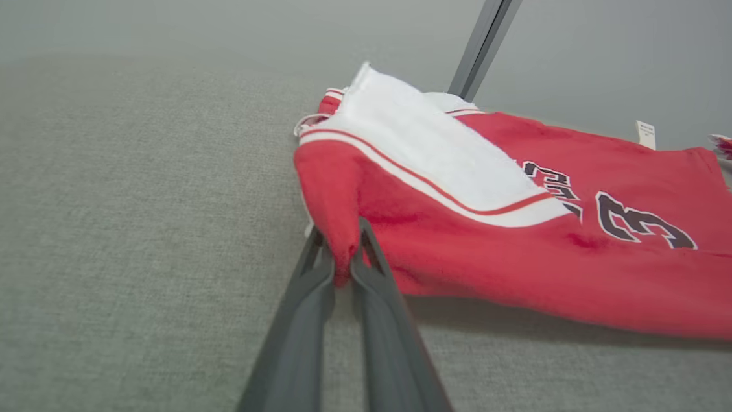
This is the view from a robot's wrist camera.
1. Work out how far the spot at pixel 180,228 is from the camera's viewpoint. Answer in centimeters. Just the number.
16.1
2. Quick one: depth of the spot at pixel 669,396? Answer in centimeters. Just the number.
15.4
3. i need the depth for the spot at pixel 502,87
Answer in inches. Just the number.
26.7
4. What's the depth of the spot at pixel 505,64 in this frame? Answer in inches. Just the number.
25.4
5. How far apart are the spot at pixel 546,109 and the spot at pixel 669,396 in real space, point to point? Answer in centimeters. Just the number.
68.9
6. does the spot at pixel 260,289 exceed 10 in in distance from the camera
no
